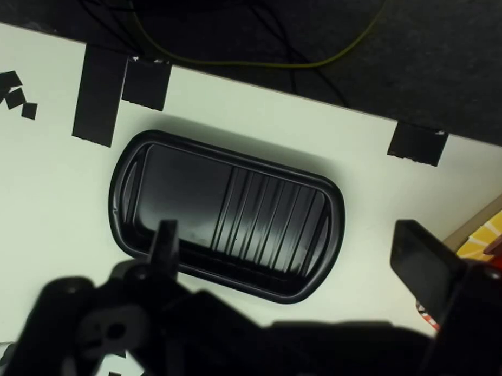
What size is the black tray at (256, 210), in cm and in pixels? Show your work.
Actual size ≈ 25.6 cm
Edges: (110, 186), (338, 250)
Apparent size = sqrt((338 - 110)^2 + (250 - 186)^2) = 237 px
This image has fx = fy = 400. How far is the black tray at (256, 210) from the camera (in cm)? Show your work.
Distance = focal length * actual size / apparent size = 400 * 25.6 / 237 = 43.2 cm
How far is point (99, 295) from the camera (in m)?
0.111
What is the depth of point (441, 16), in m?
1.030
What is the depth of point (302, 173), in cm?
40.4
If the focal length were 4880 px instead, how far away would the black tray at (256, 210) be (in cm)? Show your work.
Distance = focal length * actual size / apparent size = 4880 * 25.6 / 237 = 527.1 cm
